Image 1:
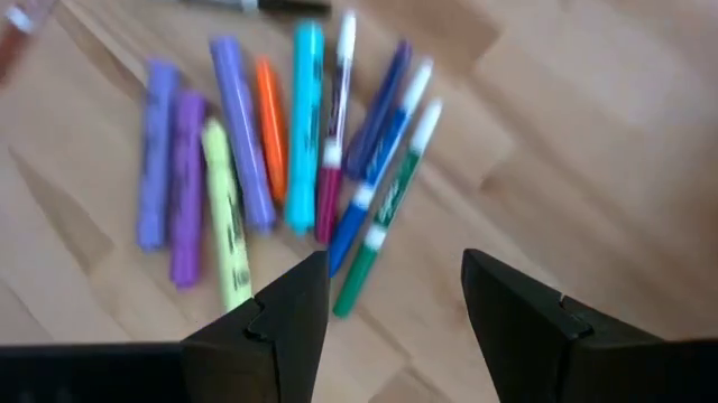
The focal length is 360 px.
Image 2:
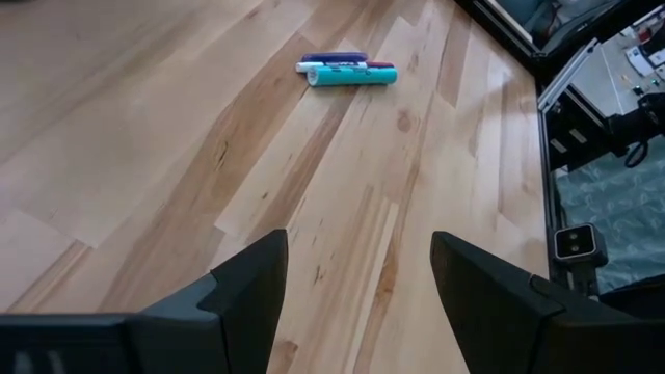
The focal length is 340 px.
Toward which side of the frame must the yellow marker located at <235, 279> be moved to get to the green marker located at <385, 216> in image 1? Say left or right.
right
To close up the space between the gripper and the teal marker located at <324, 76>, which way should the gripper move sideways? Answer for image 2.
left
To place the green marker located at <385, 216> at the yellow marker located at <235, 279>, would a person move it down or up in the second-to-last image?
down
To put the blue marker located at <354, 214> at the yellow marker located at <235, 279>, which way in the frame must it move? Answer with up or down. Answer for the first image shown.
down
